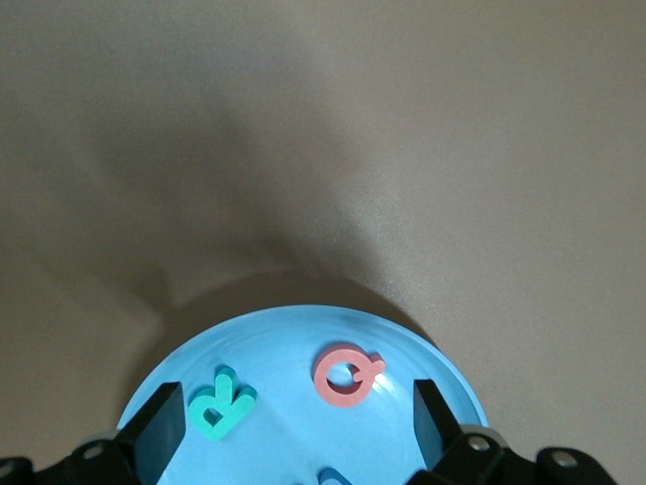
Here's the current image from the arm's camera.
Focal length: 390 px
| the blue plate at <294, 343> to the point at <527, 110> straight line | 17 centimeters |
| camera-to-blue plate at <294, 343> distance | 20 centimeters |
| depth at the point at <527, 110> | 20 centimeters |
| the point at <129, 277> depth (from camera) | 20 centimeters |
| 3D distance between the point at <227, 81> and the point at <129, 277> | 11 centimeters |
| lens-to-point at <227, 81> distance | 19 centimeters |
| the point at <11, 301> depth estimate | 20 centimeters |
